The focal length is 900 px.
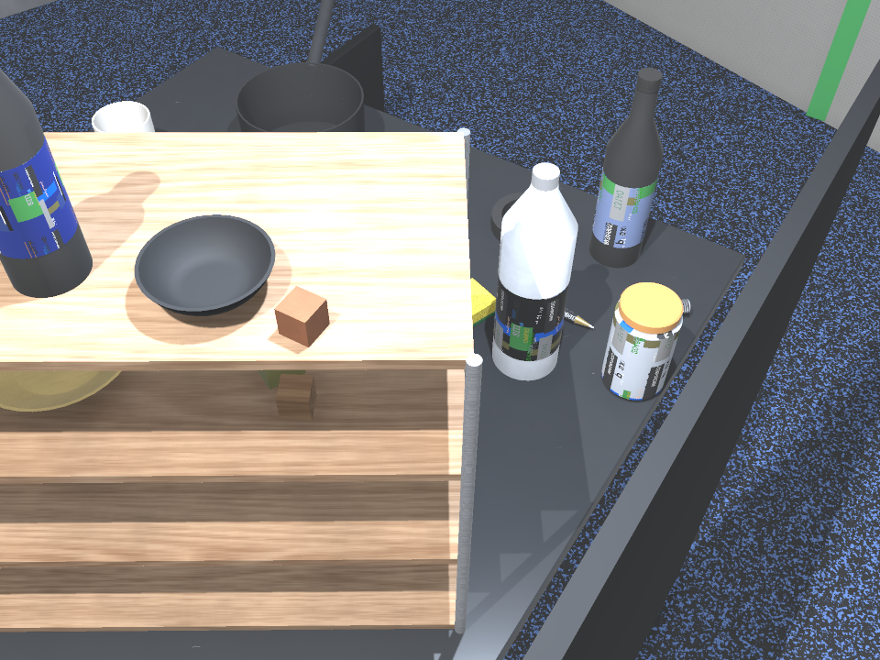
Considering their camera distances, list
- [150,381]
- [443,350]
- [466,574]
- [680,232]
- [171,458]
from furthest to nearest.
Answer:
[680,232] → [466,574] → [150,381] → [171,458] → [443,350]

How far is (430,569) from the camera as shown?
1.00 m

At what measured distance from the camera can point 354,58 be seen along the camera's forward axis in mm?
2516

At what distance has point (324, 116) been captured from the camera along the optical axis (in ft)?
5.09

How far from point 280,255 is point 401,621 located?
17.97 inches

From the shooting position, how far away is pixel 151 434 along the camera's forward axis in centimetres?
76.2

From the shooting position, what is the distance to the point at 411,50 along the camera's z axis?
346.1cm

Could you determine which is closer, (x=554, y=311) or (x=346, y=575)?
(x=346, y=575)

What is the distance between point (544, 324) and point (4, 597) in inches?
26.74

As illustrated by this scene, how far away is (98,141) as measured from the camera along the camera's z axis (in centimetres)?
79.2

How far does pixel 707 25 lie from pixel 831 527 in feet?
6.69

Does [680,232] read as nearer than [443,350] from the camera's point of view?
No

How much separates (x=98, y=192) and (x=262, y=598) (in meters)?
0.47

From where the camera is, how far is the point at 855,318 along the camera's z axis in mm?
2545

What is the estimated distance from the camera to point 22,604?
3.172 ft

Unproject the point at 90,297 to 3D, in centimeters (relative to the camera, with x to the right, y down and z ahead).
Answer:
(-25.8, -2.4, 66.6)

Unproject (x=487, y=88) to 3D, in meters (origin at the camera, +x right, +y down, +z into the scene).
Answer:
(0.172, -0.882, 3.295)

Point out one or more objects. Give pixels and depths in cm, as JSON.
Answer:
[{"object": "jar", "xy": [642, 340], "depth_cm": 107.5}]
